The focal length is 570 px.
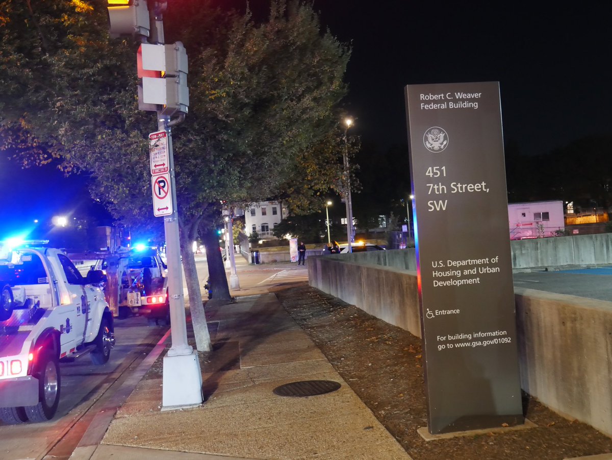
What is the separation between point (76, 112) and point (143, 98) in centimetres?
240

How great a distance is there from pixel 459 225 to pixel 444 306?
78 cm

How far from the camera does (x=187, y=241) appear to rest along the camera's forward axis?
1092 centimetres

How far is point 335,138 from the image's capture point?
1866 centimetres

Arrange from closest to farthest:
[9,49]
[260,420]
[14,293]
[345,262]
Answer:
1. [260,420]
2. [14,293]
3. [9,49]
4. [345,262]

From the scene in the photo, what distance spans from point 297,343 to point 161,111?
525 cm

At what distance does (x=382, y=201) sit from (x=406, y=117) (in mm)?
67736

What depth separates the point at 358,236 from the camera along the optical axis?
222 feet

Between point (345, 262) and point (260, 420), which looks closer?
point (260, 420)

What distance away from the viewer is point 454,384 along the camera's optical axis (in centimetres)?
548

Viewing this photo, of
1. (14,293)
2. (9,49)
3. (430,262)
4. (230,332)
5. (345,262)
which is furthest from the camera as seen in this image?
(345,262)

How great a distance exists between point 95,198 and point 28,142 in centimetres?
221

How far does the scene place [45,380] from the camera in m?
7.30

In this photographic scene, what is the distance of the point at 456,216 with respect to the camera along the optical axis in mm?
5492

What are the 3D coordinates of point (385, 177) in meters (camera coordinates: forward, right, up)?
(72.31, 9.98, 6.61)

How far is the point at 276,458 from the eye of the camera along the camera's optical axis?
5293 mm

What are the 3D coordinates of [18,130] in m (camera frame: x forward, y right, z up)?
(12.87, -6.43, 2.21)

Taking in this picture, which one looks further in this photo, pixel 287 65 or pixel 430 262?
pixel 287 65

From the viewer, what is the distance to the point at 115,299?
1400cm

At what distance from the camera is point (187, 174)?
32.4ft

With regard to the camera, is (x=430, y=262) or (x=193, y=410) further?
(x=193, y=410)

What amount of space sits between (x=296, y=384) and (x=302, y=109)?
5.49 meters

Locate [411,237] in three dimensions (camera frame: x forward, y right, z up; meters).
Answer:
(48.44, 8.92, -0.64)
